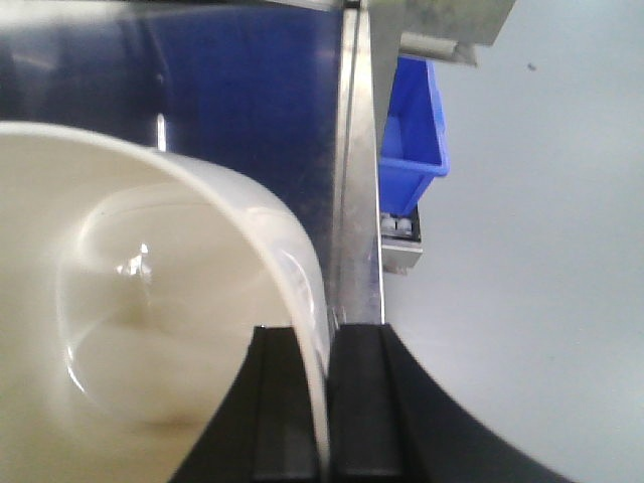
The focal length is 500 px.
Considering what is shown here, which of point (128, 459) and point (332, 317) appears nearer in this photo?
point (128, 459)

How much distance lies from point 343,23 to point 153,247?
0.397 metres

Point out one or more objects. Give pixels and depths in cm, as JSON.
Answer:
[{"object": "white bin", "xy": [151, 333], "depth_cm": 17.8}, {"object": "small blue crate", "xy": [412, 131], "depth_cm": 113.3}]

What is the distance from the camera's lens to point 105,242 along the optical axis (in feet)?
0.565

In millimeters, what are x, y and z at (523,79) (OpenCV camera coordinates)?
(691, -495, 1713)

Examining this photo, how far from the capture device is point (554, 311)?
1188 mm

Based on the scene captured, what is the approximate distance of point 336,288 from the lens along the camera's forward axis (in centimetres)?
33.6

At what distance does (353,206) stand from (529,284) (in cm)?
100.0

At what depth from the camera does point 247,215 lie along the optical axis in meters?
0.102

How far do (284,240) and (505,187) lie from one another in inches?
55.64

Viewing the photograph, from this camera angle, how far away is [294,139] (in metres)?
0.412

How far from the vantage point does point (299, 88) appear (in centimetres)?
44.8

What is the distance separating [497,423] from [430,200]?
590 mm

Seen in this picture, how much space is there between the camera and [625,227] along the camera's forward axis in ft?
4.442

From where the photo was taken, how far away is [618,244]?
1319mm

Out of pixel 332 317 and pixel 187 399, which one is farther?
pixel 332 317

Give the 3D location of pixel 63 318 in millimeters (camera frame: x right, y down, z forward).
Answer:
(-88, 32, 172)

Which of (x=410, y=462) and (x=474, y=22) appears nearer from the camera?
(x=410, y=462)
